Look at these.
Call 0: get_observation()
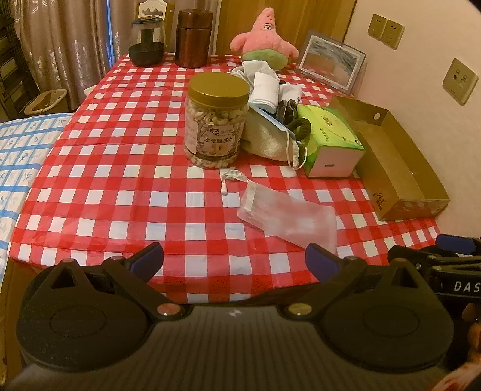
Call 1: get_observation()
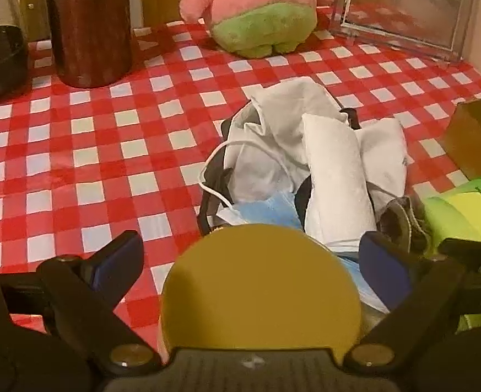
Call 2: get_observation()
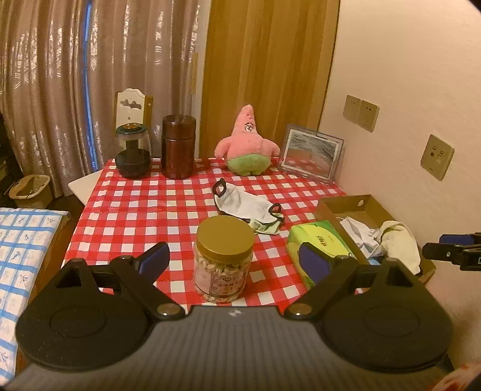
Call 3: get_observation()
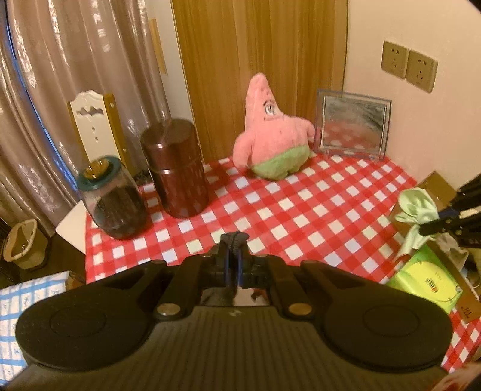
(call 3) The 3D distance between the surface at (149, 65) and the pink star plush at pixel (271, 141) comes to 1021mm.
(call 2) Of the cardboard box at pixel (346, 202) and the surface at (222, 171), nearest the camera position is the cardboard box at pixel (346, 202).
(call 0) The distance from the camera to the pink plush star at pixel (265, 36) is 586mm.
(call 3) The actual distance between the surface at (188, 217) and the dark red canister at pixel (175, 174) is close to 117mm.
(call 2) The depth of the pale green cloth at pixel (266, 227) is 550mm.
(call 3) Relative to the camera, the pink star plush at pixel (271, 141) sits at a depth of 471mm.
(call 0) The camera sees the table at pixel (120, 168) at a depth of 350mm.
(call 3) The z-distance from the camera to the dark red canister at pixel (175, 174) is 412mm.
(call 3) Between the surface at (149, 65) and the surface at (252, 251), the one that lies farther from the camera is the surface at (149, 65).
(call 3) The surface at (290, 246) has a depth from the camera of 415mm.
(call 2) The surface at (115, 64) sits 1229mm from the camera.
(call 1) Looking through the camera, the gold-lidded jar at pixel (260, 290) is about 188mm away.
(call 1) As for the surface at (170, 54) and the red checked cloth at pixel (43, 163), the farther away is the surface at (170, 54).
